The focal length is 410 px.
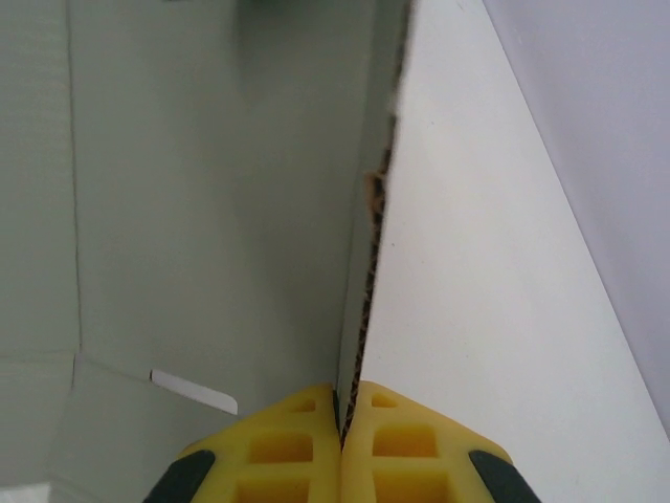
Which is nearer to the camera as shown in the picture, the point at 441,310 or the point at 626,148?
the point at 441,310

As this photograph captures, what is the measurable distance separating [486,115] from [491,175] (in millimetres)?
57

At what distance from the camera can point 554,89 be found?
405 mm

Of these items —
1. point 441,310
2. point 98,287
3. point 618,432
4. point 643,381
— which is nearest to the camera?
point 98,287

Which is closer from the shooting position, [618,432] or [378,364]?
[378,364]

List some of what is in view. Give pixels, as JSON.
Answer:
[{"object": "paper box", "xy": [209, 189]}]

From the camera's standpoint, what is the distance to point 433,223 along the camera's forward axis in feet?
0.96

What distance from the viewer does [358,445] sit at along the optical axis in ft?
0.21

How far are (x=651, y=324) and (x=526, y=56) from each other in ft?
1.00

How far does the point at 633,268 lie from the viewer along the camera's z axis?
16.41 inches

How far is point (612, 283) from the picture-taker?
0.43m

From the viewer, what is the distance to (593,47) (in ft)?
1.22

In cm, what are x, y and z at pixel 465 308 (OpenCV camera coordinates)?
(9.3, 4.2, 29.5)

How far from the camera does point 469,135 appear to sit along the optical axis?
33.8cm

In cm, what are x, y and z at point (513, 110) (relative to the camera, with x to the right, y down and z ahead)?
(16.8, -13.3, 38.7)

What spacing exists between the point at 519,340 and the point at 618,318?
19.2 centimetres

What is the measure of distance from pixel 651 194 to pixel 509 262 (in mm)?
172

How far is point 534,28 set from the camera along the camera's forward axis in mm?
397
